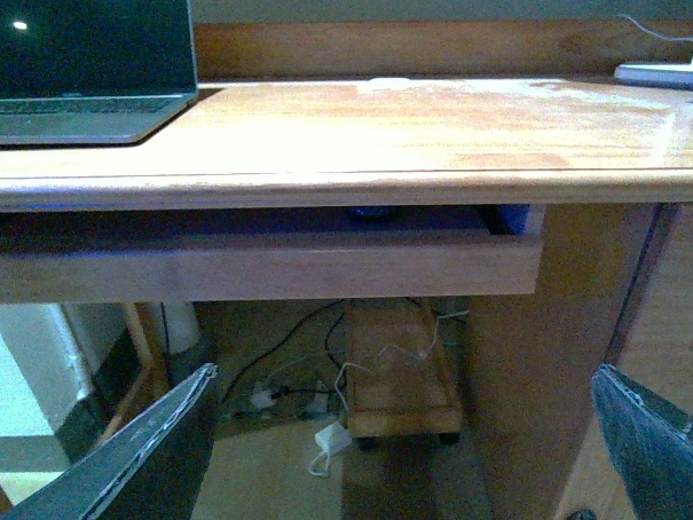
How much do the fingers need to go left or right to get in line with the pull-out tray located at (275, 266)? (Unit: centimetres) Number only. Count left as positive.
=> +8
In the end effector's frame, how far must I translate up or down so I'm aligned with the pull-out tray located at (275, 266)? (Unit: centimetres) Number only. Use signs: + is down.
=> +10
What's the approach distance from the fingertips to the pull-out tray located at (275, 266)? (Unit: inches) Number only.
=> 10
